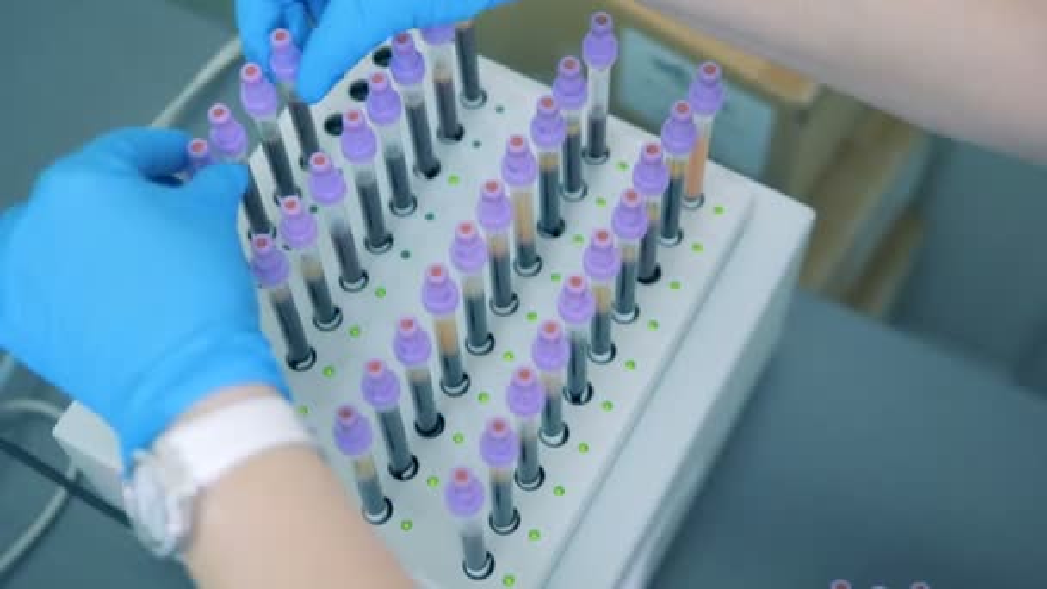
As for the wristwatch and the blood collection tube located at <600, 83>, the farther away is the blood collection tube.
